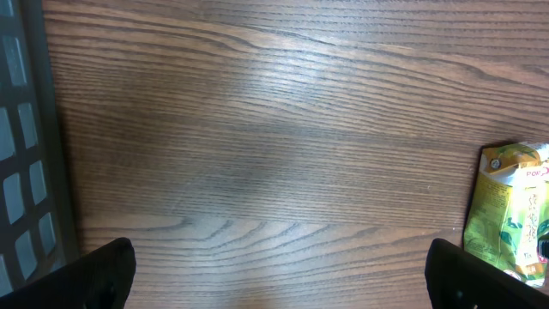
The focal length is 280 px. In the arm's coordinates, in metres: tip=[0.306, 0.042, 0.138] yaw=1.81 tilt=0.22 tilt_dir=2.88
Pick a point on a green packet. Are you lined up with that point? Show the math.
Green packet: at (508, 222)
Spot straight below the gripper: (256, 148)
Gap right in the picture ≈ 0.229 m
Gap up in the picture ≈ -0.067 m
Picture right, in the arm's axes = (cos(yaw), sin(yaw)) = (cos(1.81), sin(1.81)) = (-0.237, 0.972)
Picture up, in the arm's axes = (-sin(yaw), cos(yaw)) = (-0.972, -0.237)
Move = gap right × picture right + gap up × picture up = 0.229 × (-0.237, 0.972) + (-0.067) × (-0.972, -0.237) = (0.011, 0.238) m
Target = tip + move = (0.306, 0.042) + (0.011, 0.238) = (0.317, 0.280) m
Distance to move = √(0.011² + 0.238²) = 0.238 m
Lined up (within 0.02 m)? 0.238 ≥ 0.02, so no
